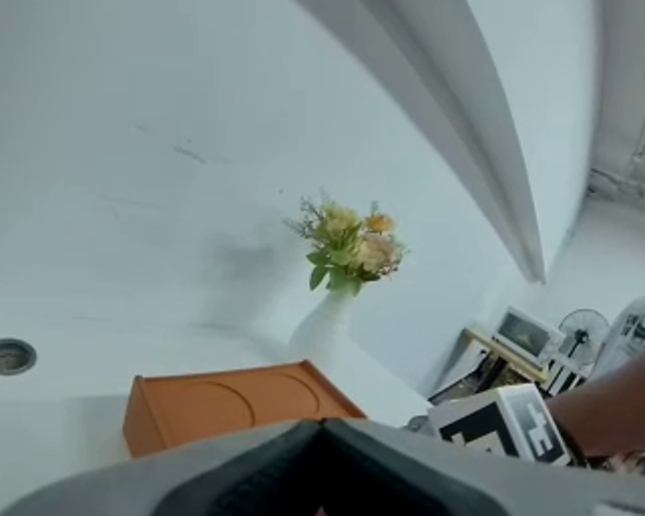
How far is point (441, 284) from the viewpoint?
4.129ft

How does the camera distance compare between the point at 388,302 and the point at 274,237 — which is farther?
the point at 388,302

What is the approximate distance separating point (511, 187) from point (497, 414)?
1.335 m

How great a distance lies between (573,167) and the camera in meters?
1.825

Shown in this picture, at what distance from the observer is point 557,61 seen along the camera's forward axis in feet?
2.716

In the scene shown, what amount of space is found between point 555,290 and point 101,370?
15.693ft

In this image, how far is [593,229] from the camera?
3369 millimetres

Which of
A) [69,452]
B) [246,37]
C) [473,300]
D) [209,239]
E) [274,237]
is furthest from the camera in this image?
[473,300]

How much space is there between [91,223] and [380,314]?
0.850m

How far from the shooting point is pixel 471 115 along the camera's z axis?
813 mm

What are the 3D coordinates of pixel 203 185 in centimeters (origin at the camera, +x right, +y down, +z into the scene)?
(-17.9, -11.1, 43.8)

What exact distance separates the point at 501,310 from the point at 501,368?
37.88 inches

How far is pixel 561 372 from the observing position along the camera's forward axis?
9.078 feet

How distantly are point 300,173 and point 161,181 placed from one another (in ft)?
0.803

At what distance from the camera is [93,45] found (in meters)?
0.265

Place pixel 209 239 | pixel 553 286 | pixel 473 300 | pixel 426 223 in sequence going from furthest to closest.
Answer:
1. pixel 553 286
2. pixel 473 300
3. pixel 426 223
4. pixel 209 239

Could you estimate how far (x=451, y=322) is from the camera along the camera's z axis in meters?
1.622

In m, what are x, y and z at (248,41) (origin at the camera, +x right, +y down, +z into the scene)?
(-0.107, -0.316, 0.385)

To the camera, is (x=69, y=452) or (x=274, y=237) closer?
(x=69, y=452)

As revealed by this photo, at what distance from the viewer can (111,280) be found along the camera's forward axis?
393mm

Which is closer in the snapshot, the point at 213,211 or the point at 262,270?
the point at 213,211

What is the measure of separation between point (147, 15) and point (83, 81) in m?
0.112

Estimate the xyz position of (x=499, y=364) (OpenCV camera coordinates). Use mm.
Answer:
(1270, 753, 1919)
